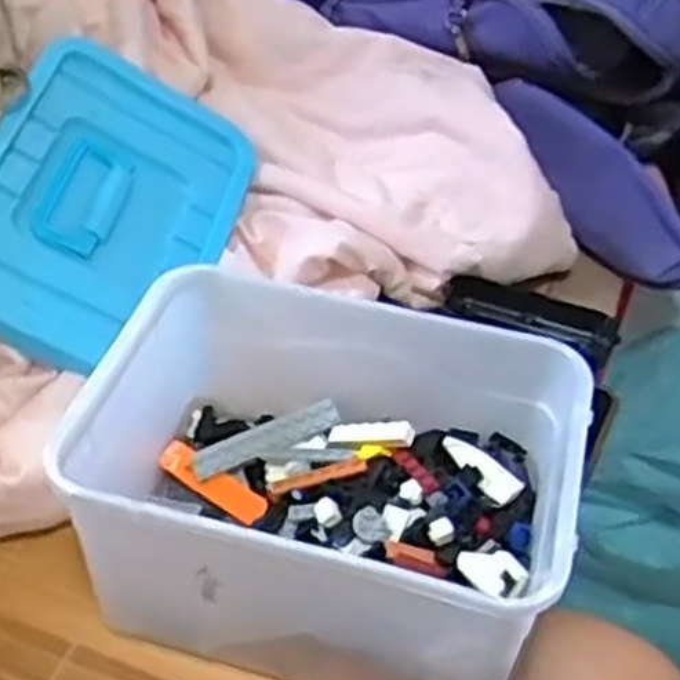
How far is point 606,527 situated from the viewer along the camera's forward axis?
0.676 metres

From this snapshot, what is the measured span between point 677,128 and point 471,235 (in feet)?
0.649

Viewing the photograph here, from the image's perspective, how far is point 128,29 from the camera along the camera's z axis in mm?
688

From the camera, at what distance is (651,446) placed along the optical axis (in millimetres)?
639

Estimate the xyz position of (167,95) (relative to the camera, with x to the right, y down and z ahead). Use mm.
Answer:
(-111, -157, 632)

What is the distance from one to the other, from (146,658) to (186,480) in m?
0.088

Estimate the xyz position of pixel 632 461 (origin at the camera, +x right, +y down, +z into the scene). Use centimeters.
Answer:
(18.9, 7.8, 63.8)

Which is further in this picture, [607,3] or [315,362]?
[607,3]

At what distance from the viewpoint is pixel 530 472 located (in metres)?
0.498

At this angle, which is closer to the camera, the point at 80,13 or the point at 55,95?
the point at 55,95

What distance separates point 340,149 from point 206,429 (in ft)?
0.787

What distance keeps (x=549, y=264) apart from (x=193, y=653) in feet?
1.054

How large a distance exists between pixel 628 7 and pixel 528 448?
32.9 centimetres

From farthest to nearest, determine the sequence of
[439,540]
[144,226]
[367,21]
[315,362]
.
[367,21] > [144,226] > [315,362] > [439,540]

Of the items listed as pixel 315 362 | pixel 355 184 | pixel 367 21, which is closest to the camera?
pixel 315 362

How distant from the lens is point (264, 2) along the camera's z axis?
739 millimetres

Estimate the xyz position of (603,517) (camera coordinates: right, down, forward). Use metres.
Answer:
(0.180, 0.121, 0.677)

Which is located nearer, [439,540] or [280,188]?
[439,540]

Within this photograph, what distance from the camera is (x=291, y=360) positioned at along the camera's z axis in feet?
1.686

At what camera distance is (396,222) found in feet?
2.014

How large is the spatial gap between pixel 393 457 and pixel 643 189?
31.6 cm

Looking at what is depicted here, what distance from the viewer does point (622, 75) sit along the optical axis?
711 millimetres

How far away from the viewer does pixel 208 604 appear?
1.420ft
